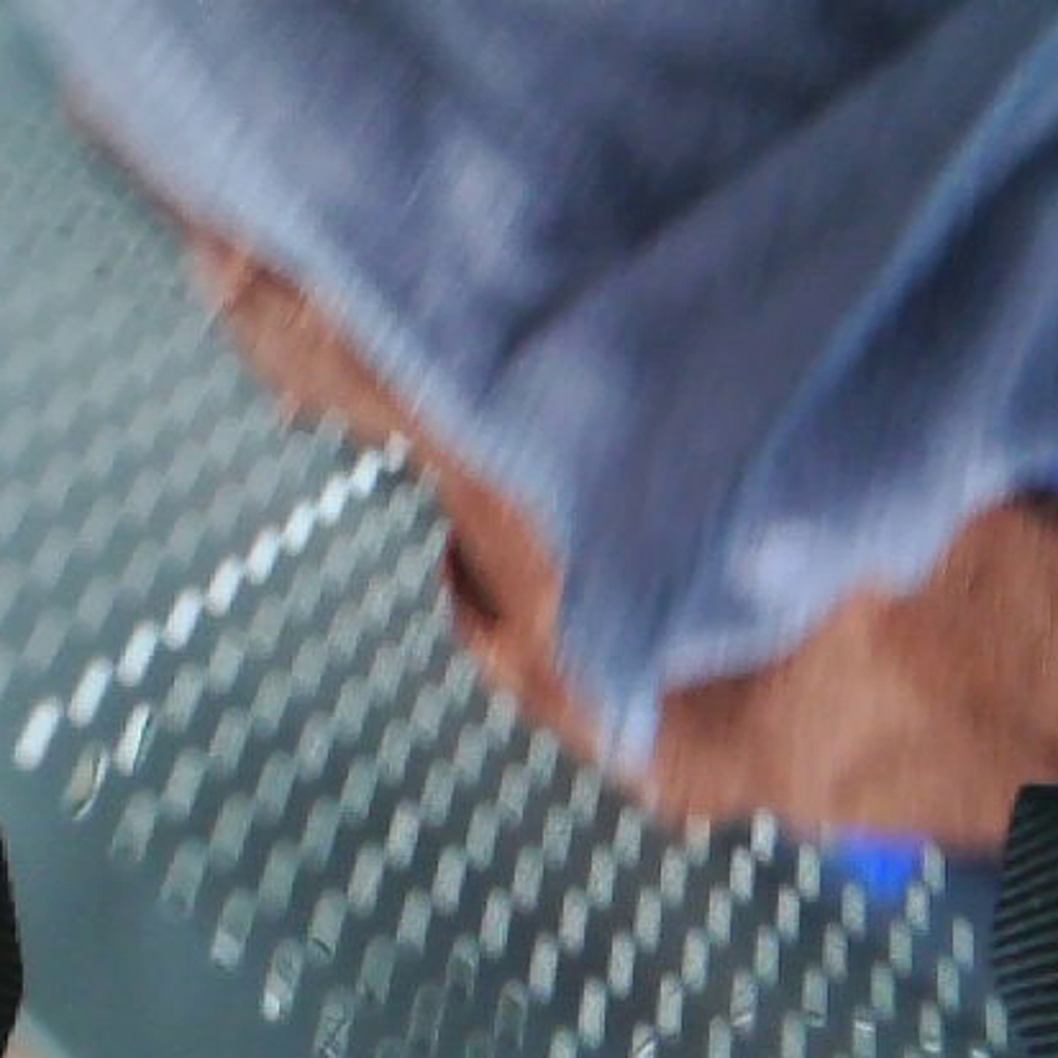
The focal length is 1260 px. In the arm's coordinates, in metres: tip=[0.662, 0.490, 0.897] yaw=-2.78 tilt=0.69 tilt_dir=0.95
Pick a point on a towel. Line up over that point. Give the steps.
Towel: at (708, 308)
Where the gripper would land: (681, 660)
Gap right in the image ~ -0.018 m, after correcting for the viewing angle (in raw pixels, the point is right of the landing spot)
Gap up in the image ~ 0.022 m
Image right, in the arm's axes = (cos(yaw), sin(yaw)) = (cos(-2.78), sin(-2.78)) = (-0.935, -0.354)
Image up, in the arm's axes = (-sin(yaw), cos(yaw)) = (0.354, -0.935)
Move = gap right * image right + gap up * image up = -0.018 * (-0.935, -0.354) + 0.022 * (0.354, -0.935) = (0.025, -0.014) m
Goal = tip + move = (0.662, 0.490) + (0.025, -0.014) = (0.687, 0.476) m
Length of the move = sqrt(0.025**2 + (-0.014)**2) = 0.029 m
Lined up before moving (within 0.02 m)? 0.029 >= 0.02, so no
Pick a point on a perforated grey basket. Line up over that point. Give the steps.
Perforated grey basket: at (324, 846)
Where the gripper would land: (681, 660)
Gap right in the image ~ -0.059 m
Gap up in the image ~ -0.082 m
Image right, in the arm's axes = (cos(yaw), sin(yaw)) = (cos(-2.78), sin(-2.78)) = (-0.935, -0.354)
Image up, in the arm's axes = (-sin(yaw), cos(yaw)) = (0.354, -0.935)
Move = gap right * image right + gap up * image up = -0.059 * (-0.935, -0.354) + (-0.082) * (0.354, -0.935) = (0.026, 0.098) m
Goal = tip + move = (0.662, 0.490) + (0.026, 0.098) = (0.688, 0.588) m
Length of the move = sqrt(0.026**2 + 0.098**2) = 0.101 m
Lined up before moving (within 0.02 m)? 0.101 >= 0.02, so no
